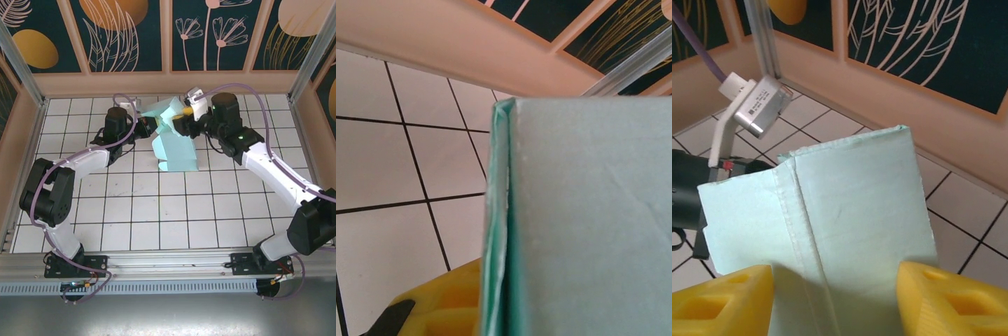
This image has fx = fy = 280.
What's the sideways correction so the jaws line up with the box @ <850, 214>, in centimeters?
0.5 cm to the right
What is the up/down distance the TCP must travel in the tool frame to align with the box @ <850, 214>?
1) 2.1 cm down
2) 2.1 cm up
2)
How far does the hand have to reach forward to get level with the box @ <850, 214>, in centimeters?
0.6 cm
